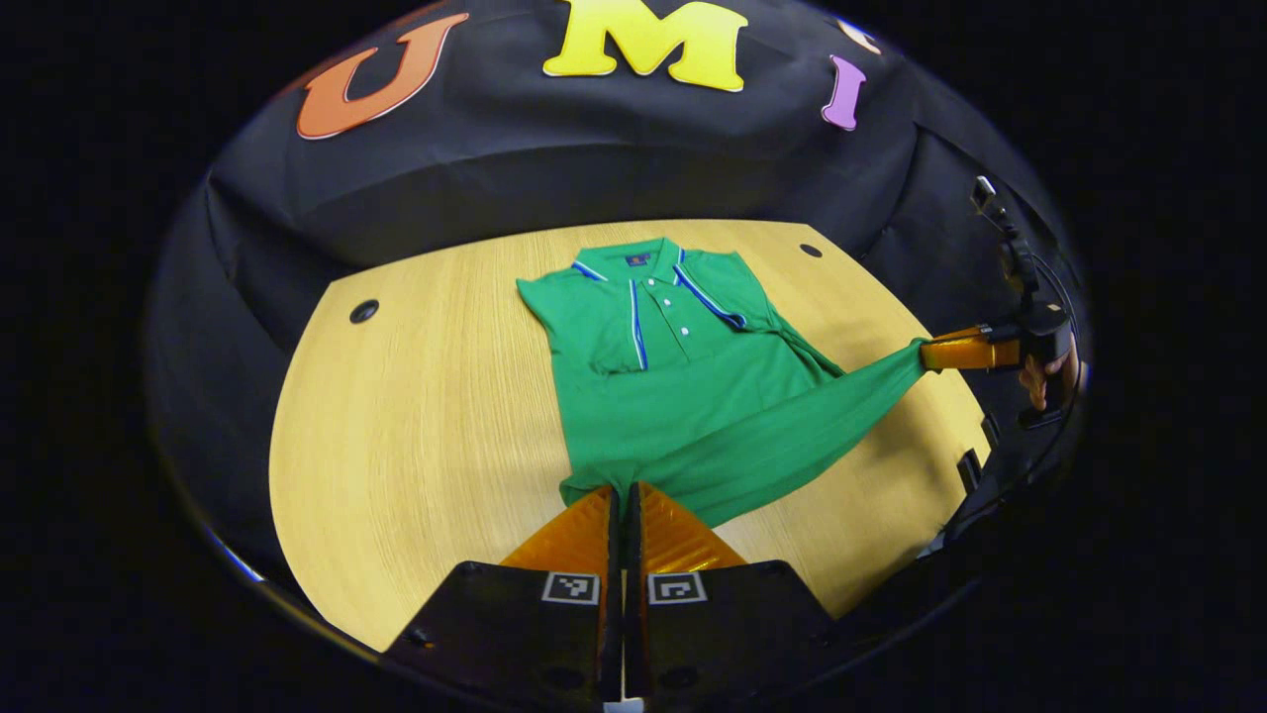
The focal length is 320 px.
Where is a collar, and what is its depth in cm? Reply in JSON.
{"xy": [600, 263], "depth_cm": 42.7}
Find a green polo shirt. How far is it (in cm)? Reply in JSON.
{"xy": [693, 377], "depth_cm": 30.8}
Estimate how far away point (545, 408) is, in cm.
27.3
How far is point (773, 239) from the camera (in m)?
0.566
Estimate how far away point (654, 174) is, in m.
0.467
